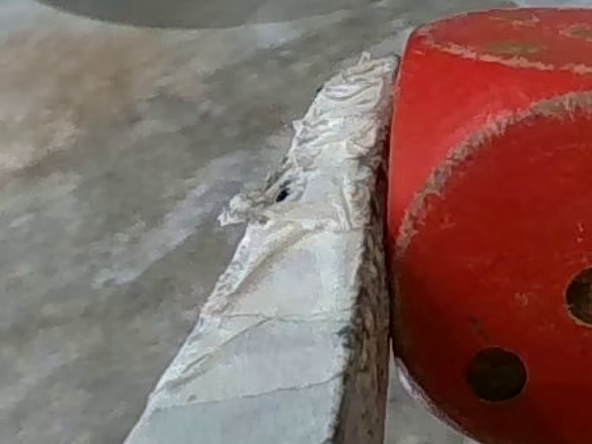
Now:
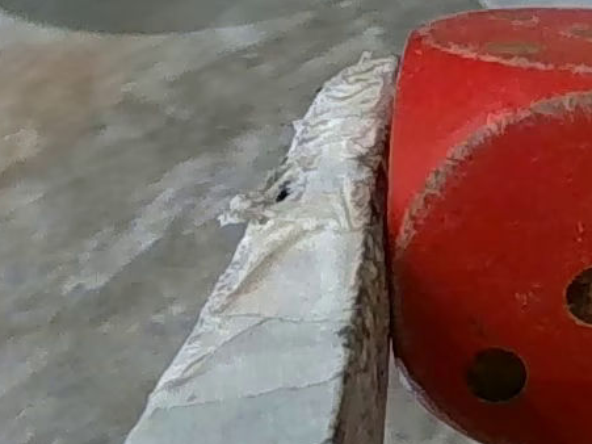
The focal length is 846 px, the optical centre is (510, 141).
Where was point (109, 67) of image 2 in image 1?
[145, 60]
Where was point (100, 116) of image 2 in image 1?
[135, 109]
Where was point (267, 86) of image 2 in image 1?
[301, 83]
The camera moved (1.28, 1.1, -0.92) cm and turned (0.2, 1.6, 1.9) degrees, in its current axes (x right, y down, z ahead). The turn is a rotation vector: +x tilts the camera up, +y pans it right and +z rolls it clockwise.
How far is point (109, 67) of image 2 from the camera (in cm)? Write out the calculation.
Match in image 1: (145, 60)
Lens distortion: small
Without the rotation = (145, 60) rotated by (-0.2, -1.6, -1.9) degrees = (114, 75)
Shift in y = 75 - 67 = 8 px, too small to triangulate
Depth ≈ 106.5 cm
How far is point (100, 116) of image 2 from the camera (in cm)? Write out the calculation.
Match in image 1: (135, 109)
Lens distortion: small
Without the rotation = (135, 109) rotated by (-0.2, -1.6, -1.9) degrees = (106, 125)
Shift in y = 125 - 116 = 9 px, too small to triangulate
Depth ≈ 101.3 cm
